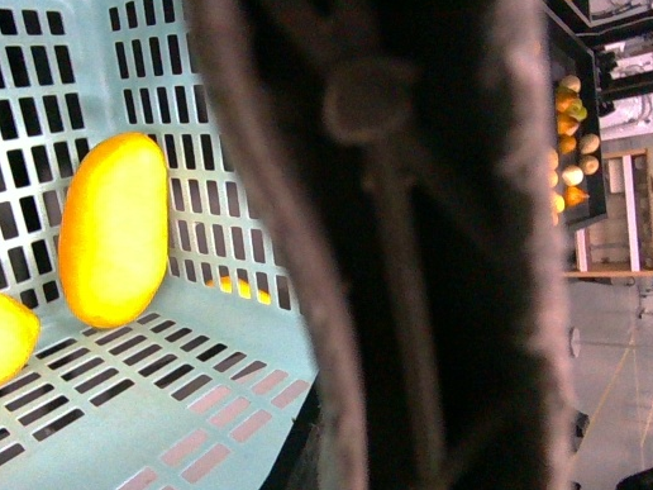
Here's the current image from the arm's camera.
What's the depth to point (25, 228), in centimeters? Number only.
28.9
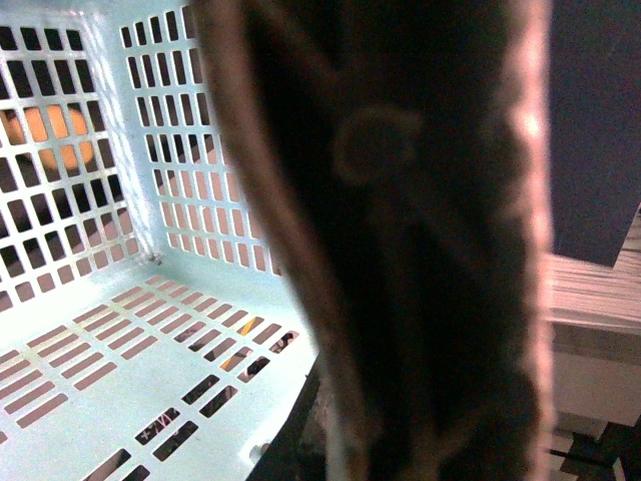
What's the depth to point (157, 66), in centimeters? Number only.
27.1
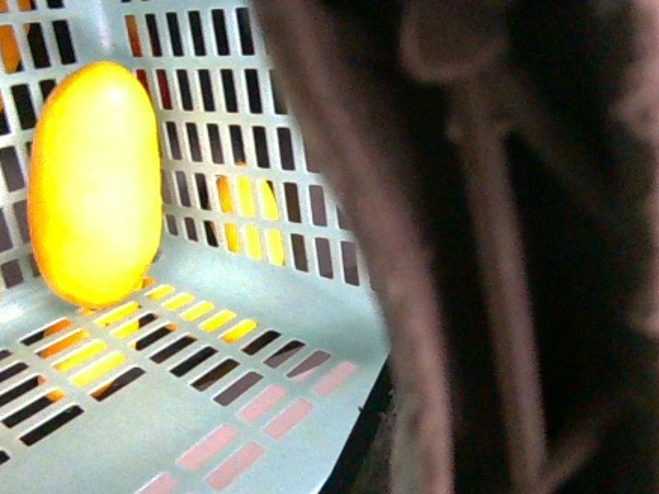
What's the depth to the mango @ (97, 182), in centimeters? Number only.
28.4
